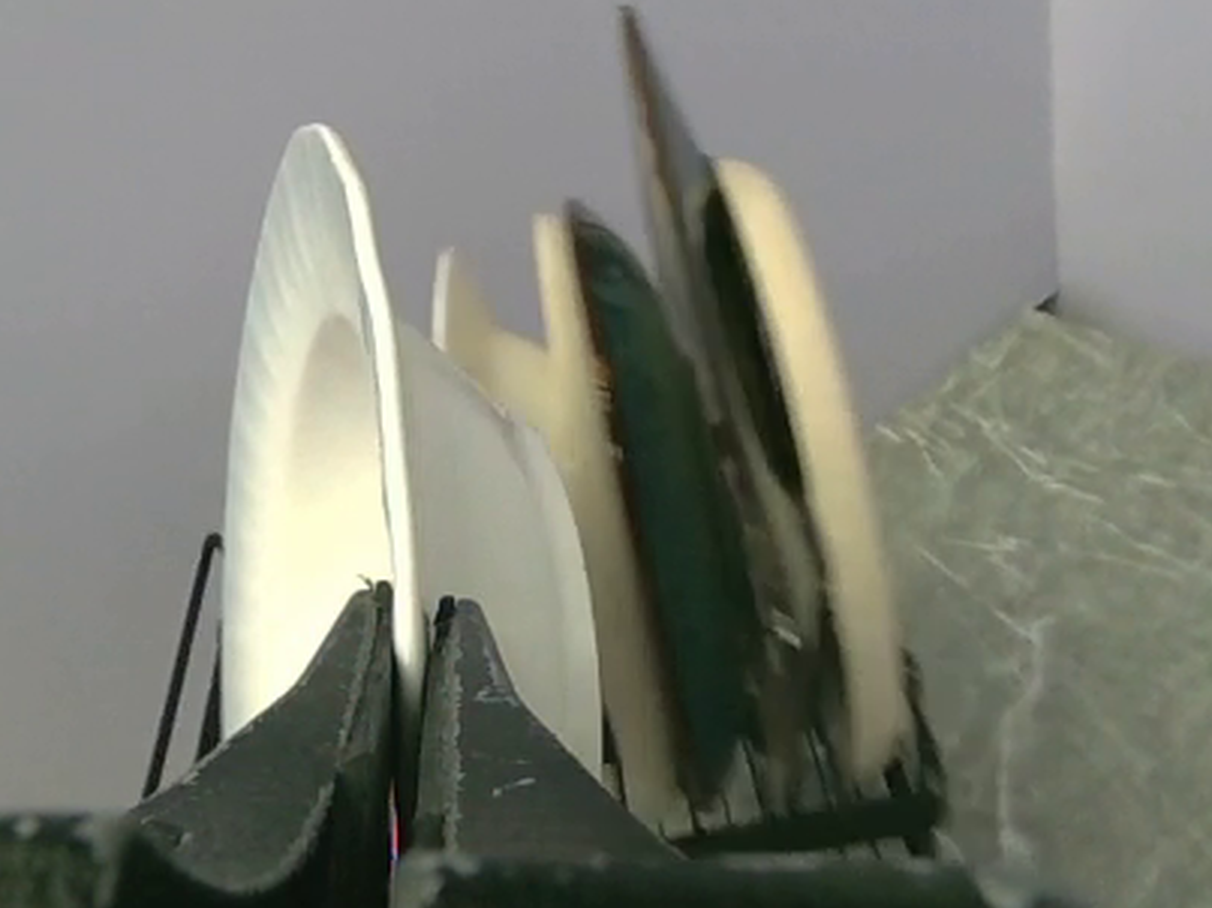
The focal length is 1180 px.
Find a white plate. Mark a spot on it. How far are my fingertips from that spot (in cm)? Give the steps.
Where the fingertips would meet: at (427, 623), depth ≈ 14.9 cm
White plate: at (816, 386), depth ≈ 30.3 cm
Forward = object depth - fingertip depth = 30.3 - 14.9 = 15.4 cm
Right of the fingertips ≈ 9.4 cm
Down from the fingertips ≈ -4.3 cm
Total distance = √(forward² + right² + down²) = √(15.4² + 9.4² + (-4.3)²) = 18.5 cm
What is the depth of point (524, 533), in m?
0.17
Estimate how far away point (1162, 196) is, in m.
0.78
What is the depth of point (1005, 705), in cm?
64.3
